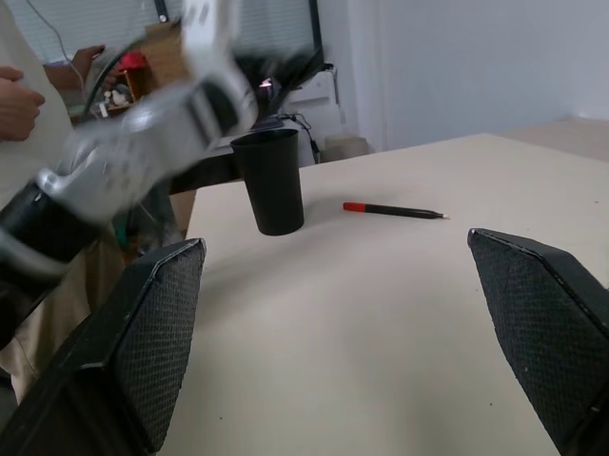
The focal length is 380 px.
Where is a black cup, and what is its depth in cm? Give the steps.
Position in the image: (282, 180)
Opposite edges: (245, 184), (299, 181)
Size in pixels = sqrt((299 - 245)^2 + (184 - 181)^2) = 54 px
Physical size ≈ 6.4 cm
Depth = focal length * physical size / size in pixels = 380 * 6.4 / 54 = 45.0 cm
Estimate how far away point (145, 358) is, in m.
0.064
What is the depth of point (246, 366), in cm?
26.5
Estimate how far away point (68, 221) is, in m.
0.266
